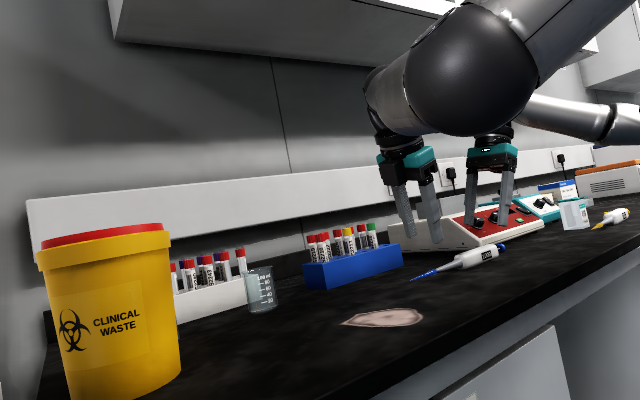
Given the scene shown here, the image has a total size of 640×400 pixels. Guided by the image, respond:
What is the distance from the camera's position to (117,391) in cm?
35.4

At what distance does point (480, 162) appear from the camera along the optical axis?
0.719 meters

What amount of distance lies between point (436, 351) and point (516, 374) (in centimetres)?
18.2

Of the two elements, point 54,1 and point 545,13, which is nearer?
point 545,13

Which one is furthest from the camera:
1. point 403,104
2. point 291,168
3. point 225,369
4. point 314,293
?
point 291,168

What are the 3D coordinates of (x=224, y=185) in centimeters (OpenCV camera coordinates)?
(-22.8, -3.5, 91.5)

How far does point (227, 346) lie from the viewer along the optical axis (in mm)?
474

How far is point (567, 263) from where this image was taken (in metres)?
0.573

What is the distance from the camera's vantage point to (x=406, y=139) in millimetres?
527

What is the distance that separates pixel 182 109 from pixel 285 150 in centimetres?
29.2

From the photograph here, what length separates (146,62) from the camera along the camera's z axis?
35.66 inches

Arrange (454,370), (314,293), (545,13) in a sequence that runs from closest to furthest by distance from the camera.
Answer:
(545,13), (454,370), (314,293)

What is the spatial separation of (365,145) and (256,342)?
0.891 meters

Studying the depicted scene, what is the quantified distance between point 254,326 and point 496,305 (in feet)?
1.058

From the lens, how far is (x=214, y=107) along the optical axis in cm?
98.3

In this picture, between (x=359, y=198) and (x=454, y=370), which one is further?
(x=359, y=198)

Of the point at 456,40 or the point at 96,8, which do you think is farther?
the point at 96,8

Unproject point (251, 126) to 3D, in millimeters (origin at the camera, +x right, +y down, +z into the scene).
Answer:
(-185, -199, 1034)

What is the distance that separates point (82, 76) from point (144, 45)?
0.162m

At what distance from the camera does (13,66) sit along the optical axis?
2.498 ft

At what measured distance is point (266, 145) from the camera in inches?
41.37

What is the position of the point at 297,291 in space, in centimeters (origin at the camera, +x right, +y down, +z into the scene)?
(-4.5, 18.4, 77.1)

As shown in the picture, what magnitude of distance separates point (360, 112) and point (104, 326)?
105.1cm
